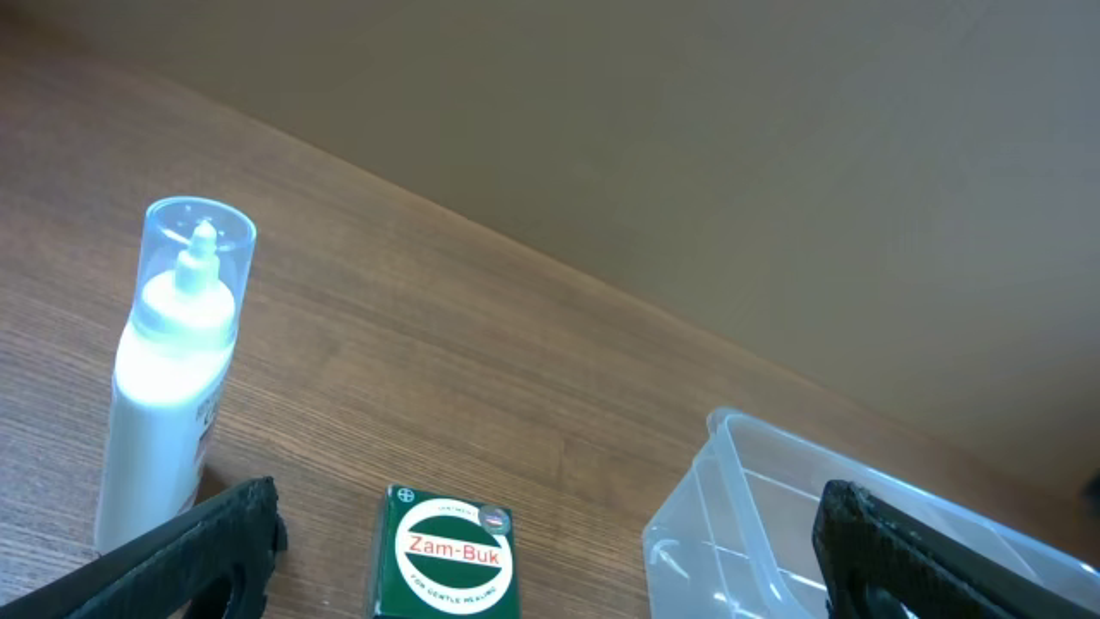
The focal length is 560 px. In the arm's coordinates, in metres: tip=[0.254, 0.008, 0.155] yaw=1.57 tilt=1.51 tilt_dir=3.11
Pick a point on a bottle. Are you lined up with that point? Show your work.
Bottle: at (177, 341)
Spot straight below the gripper: below the picture
Error right in the picture ≈ -0.091 m
Error up in the picture ≈ 0.067 m
Picture right, in the arm's axes = (cos(yaw), sin(yaw)) = (cos(1.57), sin(1.57)) = (0.001, 1.000)
Picture up, in the arm's axes = (-sin(yaw), cos(yaw)) = (-1.000, 0.001)
Move = error right × picture right + error up × picture up = -0.091 × (0.001, 1.000) + 0.067 × (-1.000, 0.001) = (-0.067, -0.091) m
New position = tip + move = (0.254, 0.008) + (-0.067, -0.091) = (0.187, -0.083) m
Distance to move = √((-0.067)² + (-0.091)²) = 0.113 m
Lined up (within 0.02 m)? 0.113 ≥ 0.02, so no
